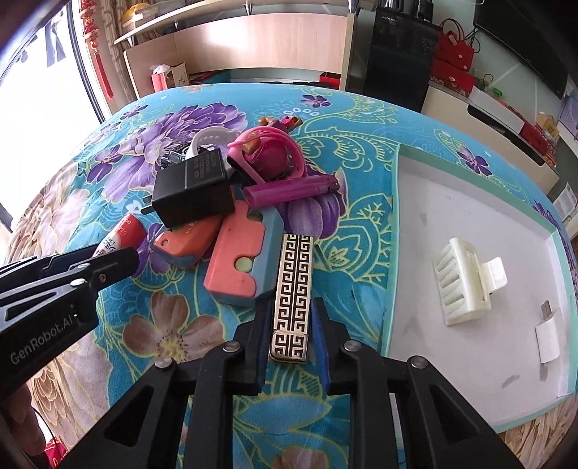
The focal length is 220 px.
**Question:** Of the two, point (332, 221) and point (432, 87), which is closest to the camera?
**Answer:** Point (332, 221)

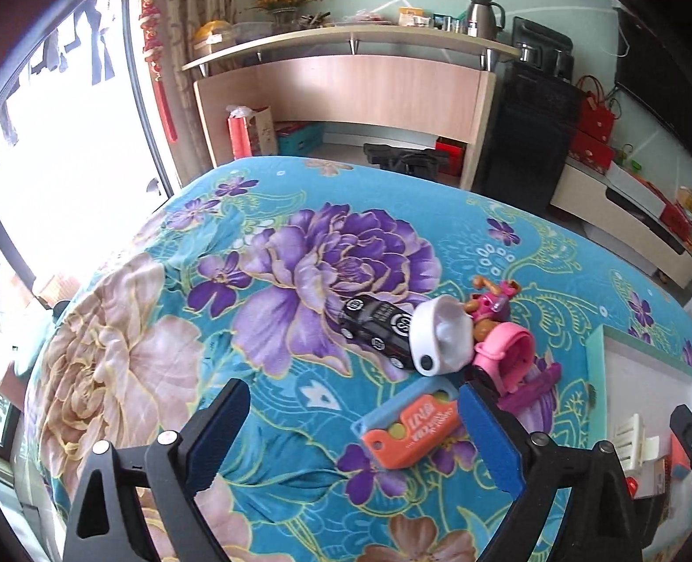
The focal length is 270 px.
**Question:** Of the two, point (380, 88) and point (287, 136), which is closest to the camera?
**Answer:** Point (380, 88)

